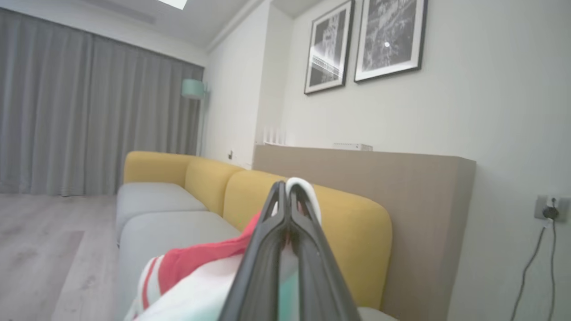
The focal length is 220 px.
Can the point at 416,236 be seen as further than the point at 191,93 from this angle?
No

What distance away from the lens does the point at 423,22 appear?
1128 millimetres

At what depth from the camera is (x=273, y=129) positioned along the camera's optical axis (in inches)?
81.05

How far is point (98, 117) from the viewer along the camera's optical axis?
2.811m

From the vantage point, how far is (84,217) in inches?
80.10

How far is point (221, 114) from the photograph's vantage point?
2.734 m

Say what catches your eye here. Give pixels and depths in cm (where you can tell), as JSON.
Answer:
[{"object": "garment", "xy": [196, 263]}, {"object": "taupe ledge", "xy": [379, 178], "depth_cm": 100.4}]

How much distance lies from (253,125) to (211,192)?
70.4 cm

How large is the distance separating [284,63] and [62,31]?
2.836 metres

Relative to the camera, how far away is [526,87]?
0.806m

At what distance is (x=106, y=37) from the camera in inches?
107.83

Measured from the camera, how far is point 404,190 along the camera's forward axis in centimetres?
91.2

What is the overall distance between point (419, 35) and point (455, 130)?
1.851ft

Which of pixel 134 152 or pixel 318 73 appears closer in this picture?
pixel 318 73

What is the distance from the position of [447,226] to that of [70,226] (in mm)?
2644

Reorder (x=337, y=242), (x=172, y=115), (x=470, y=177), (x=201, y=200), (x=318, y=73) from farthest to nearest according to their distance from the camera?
(x=172, y=115) > (x=201, y=200) > (x=318, y=73) > (x=470, y=177) > (x=337, y=242)

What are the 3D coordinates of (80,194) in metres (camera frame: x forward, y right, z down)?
(2.748, -2.690, 0.307)

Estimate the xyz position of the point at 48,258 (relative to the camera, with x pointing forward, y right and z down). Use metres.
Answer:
(1.286, -1.493, 0.553)
